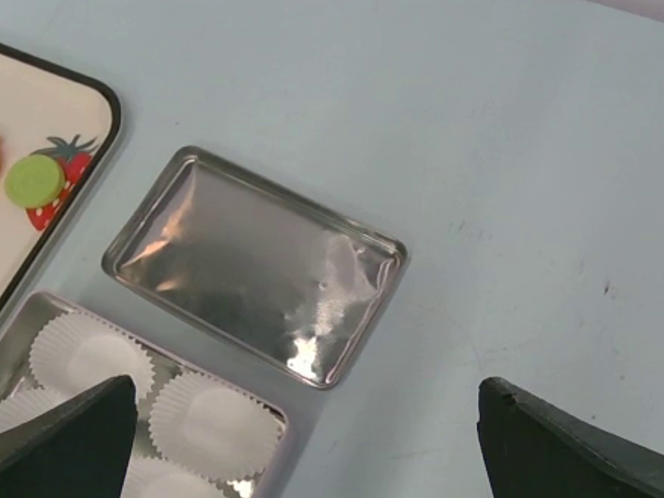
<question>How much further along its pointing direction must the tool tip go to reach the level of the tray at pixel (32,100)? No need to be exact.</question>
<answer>36 cm</answer>
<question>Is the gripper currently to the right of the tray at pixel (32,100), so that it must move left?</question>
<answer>yes</answer>
